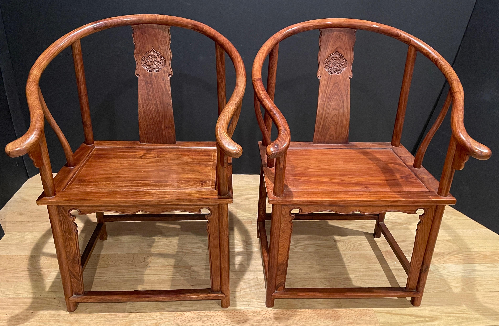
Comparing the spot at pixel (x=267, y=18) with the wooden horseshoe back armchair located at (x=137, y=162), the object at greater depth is the spot at pixel (x=267, y=18).
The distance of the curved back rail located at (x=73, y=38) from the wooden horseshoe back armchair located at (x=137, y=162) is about 0.41 m.
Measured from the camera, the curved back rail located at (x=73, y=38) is 1.52 m away.
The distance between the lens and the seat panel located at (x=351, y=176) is 1.55 m.
